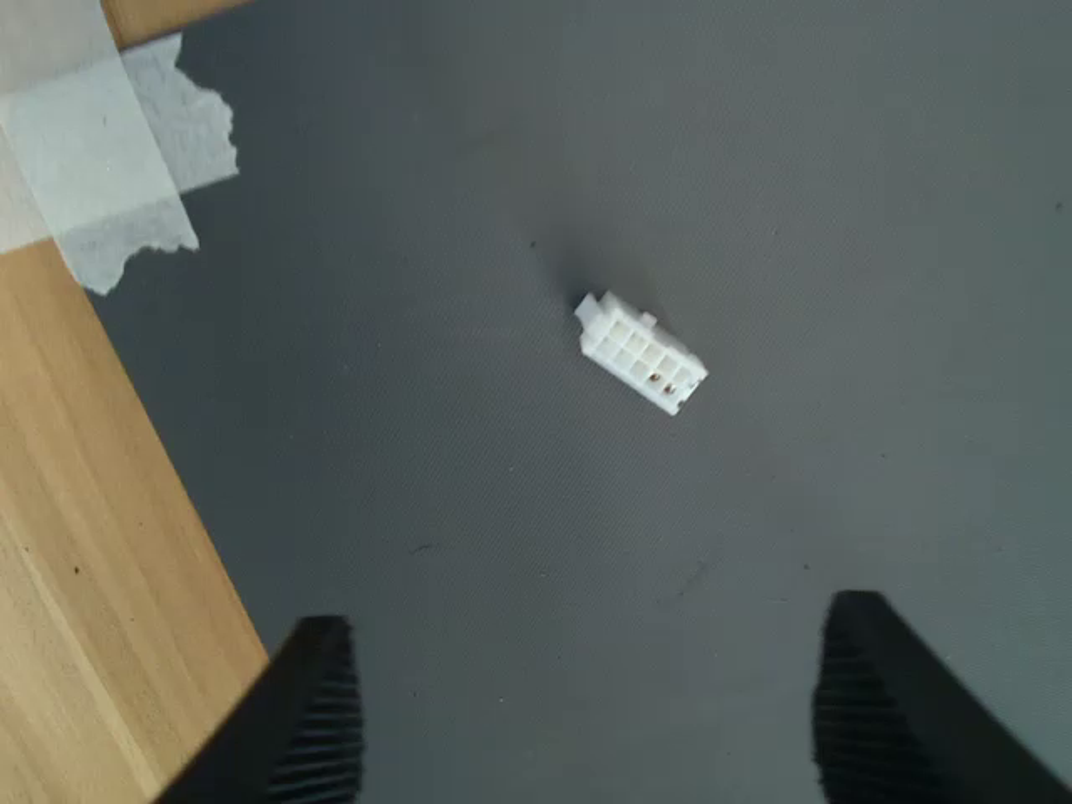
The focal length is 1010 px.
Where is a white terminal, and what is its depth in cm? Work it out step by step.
Position in the image: (623, 339)
Edges: (578, 307), (694, 388)
Size in the image = √((694 - 578)² + (388 - 307)²) = 141 px
True size ≈ 3.2 cm
Distance from the camera = focal length × true size / size in the image = 1010 × 3.2 / 141 = 22.9 cm
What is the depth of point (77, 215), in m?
0.223
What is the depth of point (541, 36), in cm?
21.4
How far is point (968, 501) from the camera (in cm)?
24.8
